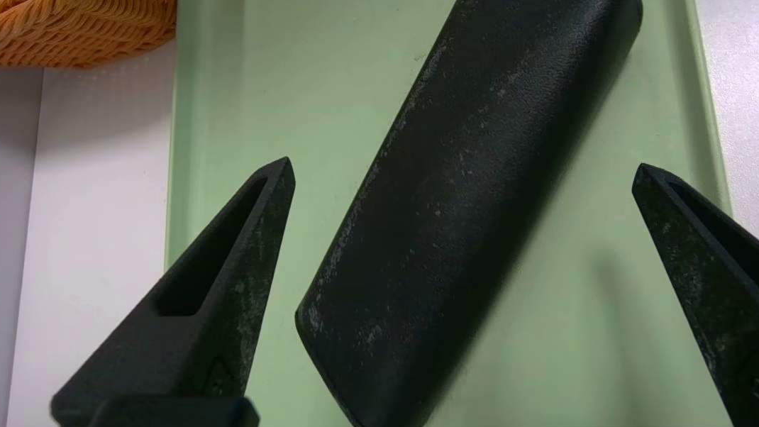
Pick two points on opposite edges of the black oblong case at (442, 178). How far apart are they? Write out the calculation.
True span ≈ 6.6 cm
Opposite edges: (380, 146), (531, 223)
Span in the image = √((531 − 380)² + (223 − 146)²) = 169 px
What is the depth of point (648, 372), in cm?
16.2
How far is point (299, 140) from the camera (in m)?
0.24
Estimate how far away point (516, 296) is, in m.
0.18
